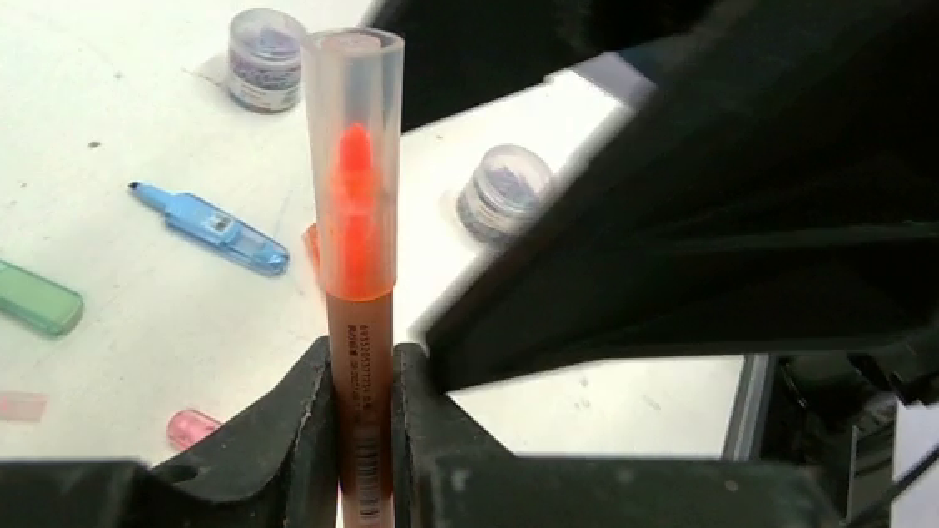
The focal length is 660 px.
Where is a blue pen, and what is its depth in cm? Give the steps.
Pixel: (237, 242)
Edge pixels: (132, 182), (285, 267)
Apparent span = sqrt((285 - 132)**2 + (267 - 182)**2) = 175 px
True span ~ 11.7 cm
Distance = focal length * true span / apparent span = 660 * 11.7 / 175 = 44.1 cm
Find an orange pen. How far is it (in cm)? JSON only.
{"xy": [352, 67], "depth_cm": 8.2}
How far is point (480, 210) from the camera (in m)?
0.480
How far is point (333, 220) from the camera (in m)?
0.095
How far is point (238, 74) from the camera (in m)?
0.488
